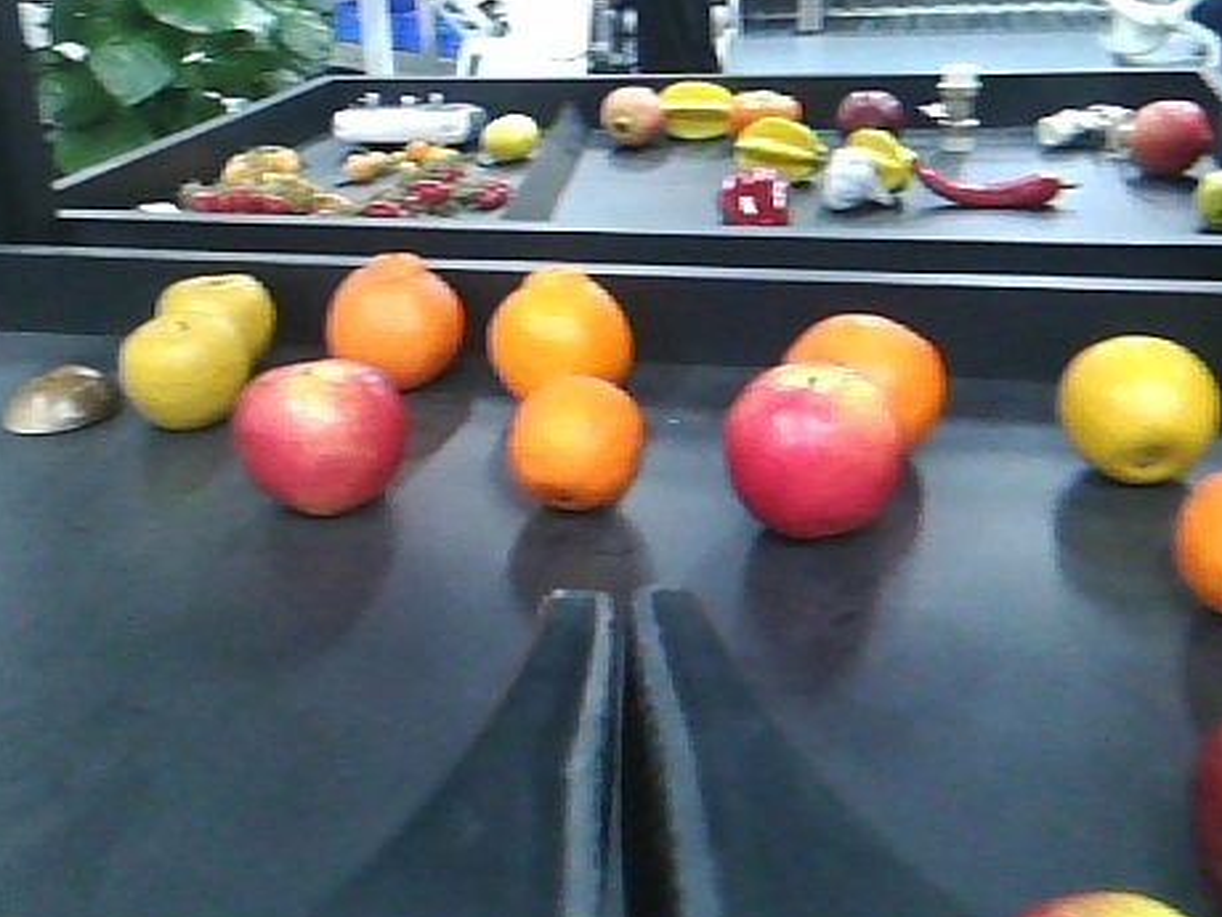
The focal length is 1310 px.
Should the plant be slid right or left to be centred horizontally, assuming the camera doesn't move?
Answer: right
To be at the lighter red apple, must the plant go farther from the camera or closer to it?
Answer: closer
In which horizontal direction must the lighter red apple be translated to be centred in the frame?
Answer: right
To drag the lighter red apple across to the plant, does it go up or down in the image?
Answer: up
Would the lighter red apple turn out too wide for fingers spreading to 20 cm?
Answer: no
